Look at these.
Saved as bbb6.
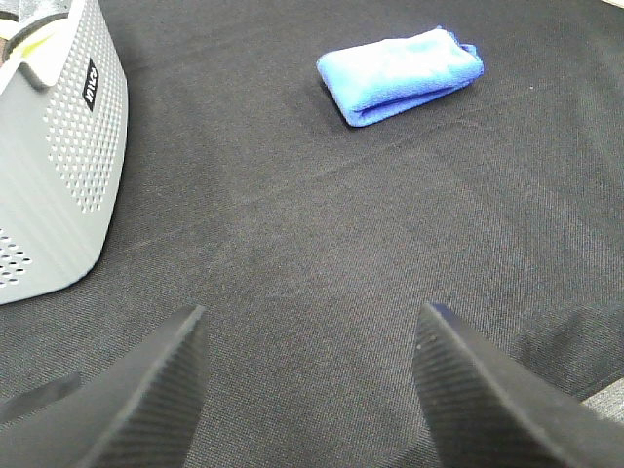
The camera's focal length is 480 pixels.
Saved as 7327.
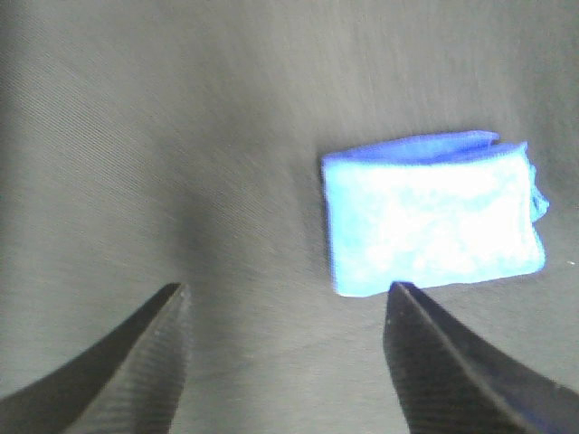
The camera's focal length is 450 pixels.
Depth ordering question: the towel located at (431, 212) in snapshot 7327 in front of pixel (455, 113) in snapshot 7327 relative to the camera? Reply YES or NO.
YES.
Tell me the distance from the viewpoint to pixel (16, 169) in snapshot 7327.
336 mm.
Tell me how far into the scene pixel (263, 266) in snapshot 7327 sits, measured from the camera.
368 mm.
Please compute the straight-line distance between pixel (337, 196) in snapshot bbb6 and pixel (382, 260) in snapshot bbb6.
86 mm.
